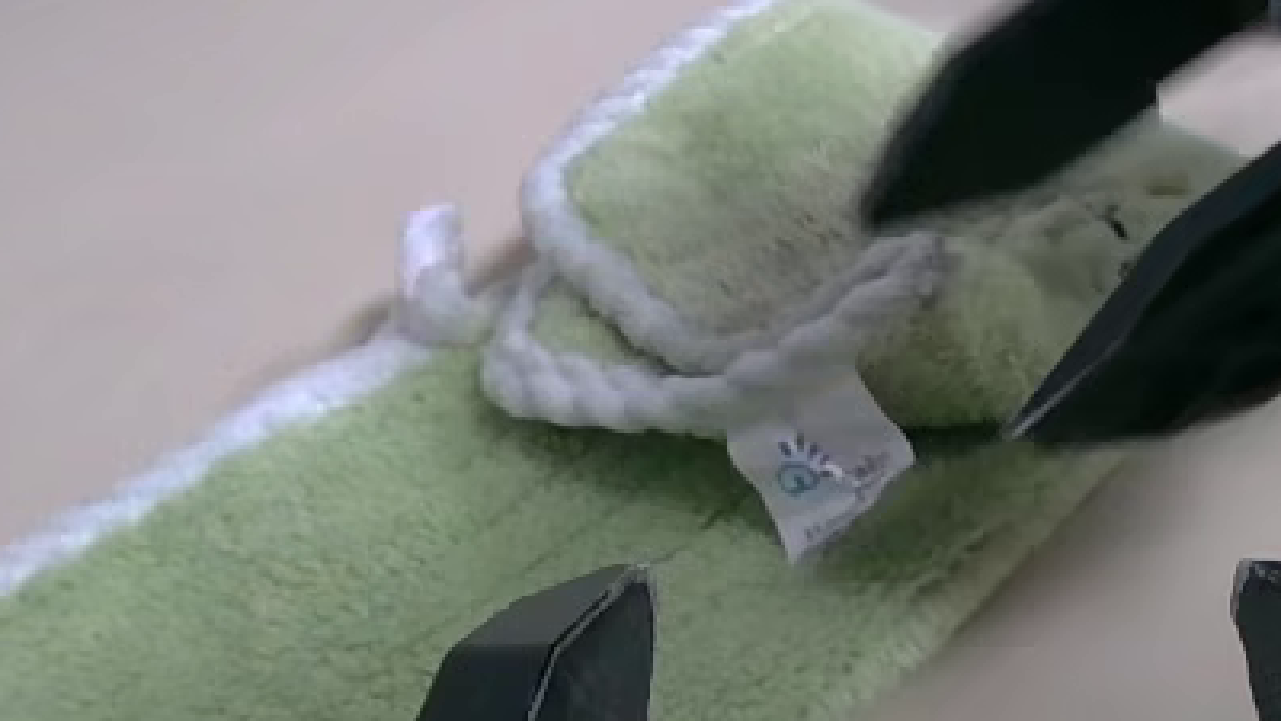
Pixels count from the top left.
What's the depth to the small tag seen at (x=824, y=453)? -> about 0.191m
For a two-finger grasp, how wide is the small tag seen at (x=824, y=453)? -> about 0.023m
